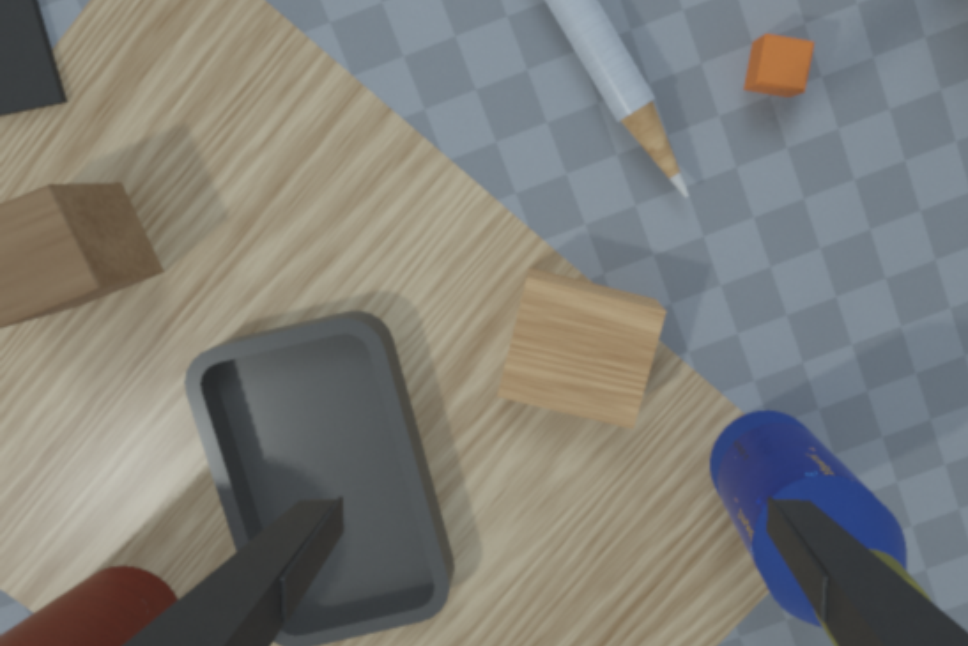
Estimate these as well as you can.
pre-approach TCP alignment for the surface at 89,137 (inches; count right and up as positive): (-7.4, 3.4)
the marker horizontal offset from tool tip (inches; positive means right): 0.5
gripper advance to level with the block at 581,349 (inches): 4.9
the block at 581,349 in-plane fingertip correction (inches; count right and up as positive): (0.4, 0.1)
